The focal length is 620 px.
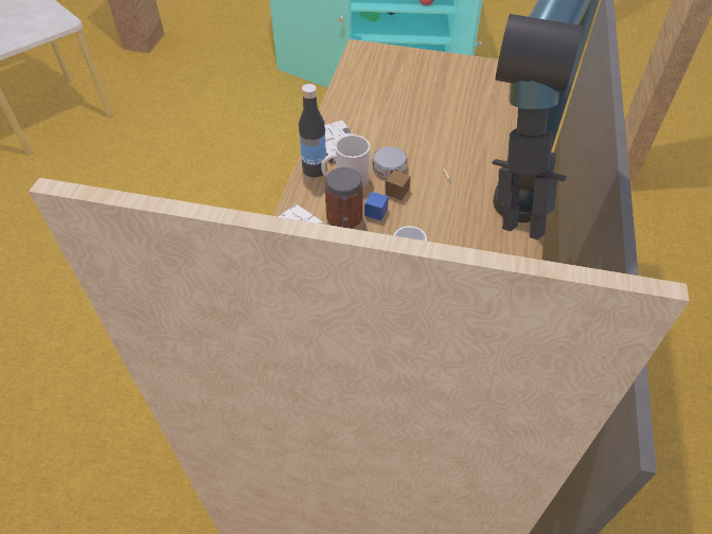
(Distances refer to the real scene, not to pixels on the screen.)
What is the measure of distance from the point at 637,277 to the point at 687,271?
2.044 meters

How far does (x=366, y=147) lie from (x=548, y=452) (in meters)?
0.863

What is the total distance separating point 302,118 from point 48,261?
1.447 meters

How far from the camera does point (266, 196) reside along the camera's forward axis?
8.504 feet

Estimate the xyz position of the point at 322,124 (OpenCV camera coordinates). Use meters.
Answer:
(-0.075, -0.322, 1.411)

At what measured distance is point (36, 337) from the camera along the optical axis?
215.7 centimetres

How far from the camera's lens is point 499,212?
56.03 inches

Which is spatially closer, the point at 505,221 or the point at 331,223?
the point at 505,221

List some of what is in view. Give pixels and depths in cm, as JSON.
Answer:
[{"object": "bottle", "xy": [312, 134], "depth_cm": 140.9}, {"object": "jar", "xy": [343, 197], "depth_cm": 132.2}, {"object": "can", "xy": [389, 161], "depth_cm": 149.5}, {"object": "mug", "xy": [352, 149], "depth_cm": 148.7}]

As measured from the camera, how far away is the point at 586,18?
1.017 m

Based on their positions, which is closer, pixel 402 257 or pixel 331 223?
pixel 402 257

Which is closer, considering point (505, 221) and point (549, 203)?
point (549, 203)

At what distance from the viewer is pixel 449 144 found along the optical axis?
159.0 centimetres

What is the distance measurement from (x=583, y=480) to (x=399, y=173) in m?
0.766

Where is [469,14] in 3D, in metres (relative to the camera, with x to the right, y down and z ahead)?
(0.480, -1.066, 2.608)

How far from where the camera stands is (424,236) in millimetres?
1265

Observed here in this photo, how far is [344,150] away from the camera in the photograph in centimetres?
148.3

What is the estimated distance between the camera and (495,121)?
165.2 cm
